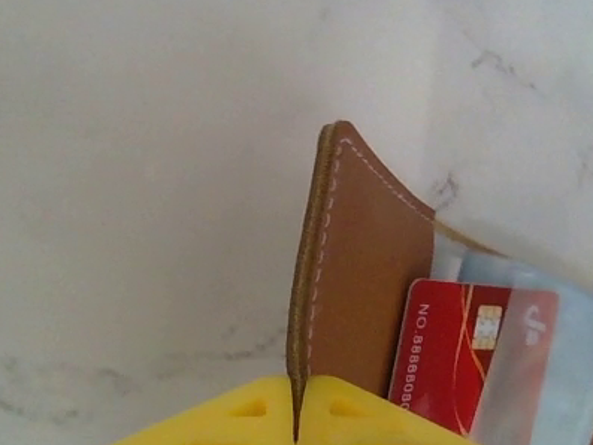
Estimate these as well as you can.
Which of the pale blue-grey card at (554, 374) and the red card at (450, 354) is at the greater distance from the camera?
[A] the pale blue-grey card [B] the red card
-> [A] the pale blue-grey card
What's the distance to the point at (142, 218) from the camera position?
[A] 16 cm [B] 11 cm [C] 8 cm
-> [B] 11 cm
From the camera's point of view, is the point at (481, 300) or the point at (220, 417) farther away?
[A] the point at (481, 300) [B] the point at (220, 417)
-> [A] the point at (481, 300)
